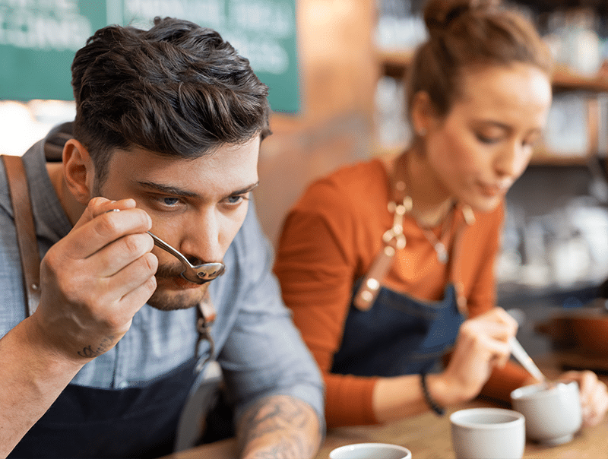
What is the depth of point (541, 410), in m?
0.993
